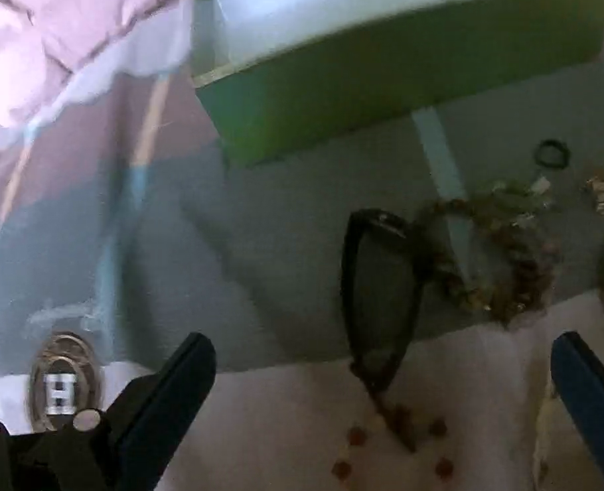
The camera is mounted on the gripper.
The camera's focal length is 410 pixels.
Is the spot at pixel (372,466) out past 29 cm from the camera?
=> nope
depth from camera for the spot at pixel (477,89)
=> approx. 23.1 cm
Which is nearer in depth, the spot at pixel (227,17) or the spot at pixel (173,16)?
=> the spot at pixel (227,17)
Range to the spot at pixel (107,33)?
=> approx. 39.6 cm
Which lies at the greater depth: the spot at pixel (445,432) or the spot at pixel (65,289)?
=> the spot at pixel (65,289)
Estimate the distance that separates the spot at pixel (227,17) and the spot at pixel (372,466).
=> approx. 36.9 cm
